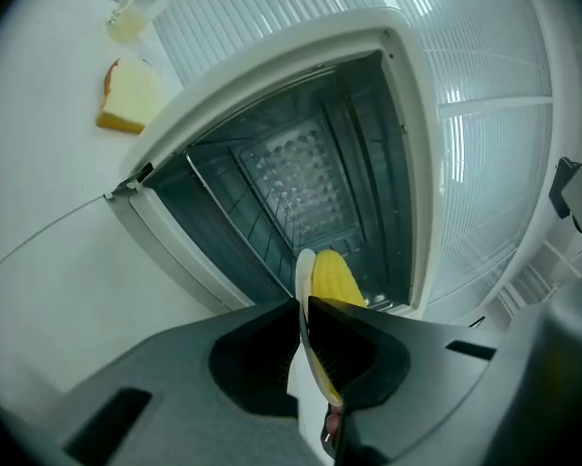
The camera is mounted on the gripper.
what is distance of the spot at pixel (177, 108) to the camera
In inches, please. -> The camera is 2.7 in from the spot at pixel (177, 108).
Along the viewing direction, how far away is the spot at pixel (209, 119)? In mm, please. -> Roughly 78 mm.
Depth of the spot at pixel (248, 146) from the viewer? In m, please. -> Close to 0.291 m.
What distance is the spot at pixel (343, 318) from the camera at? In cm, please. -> I'd estimate 7.1 cm.
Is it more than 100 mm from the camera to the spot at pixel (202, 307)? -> yes
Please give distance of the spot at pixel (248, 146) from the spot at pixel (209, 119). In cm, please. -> Straight line: 24.2 cm.
